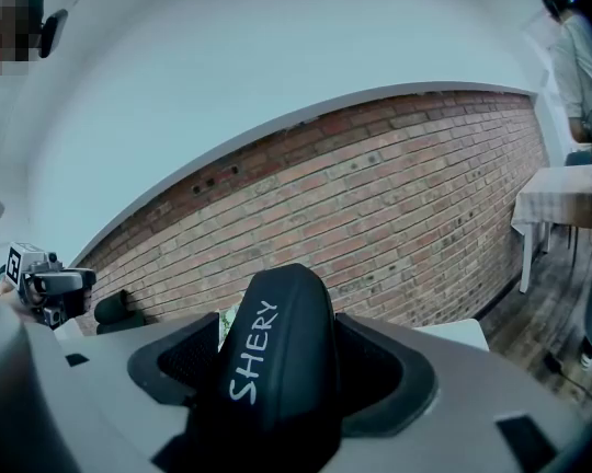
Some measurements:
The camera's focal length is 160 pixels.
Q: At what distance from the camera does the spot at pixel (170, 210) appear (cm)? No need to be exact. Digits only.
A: 64
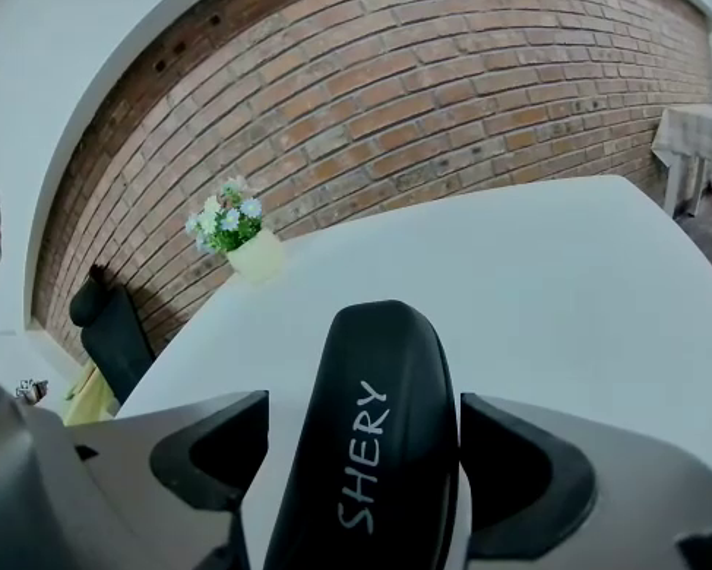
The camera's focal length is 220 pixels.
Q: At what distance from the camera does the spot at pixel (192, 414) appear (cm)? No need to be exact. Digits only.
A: 6
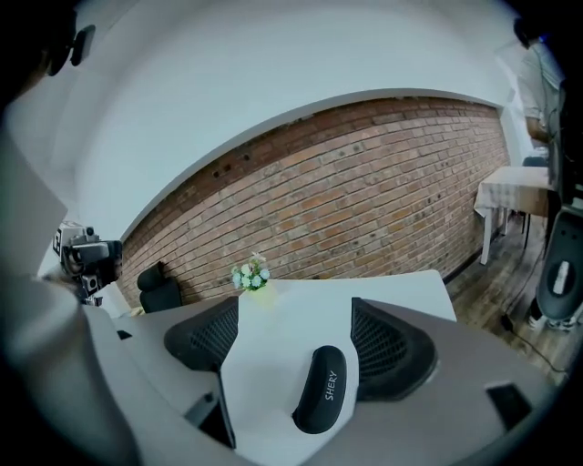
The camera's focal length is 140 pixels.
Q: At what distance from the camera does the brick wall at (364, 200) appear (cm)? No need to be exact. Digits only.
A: 66
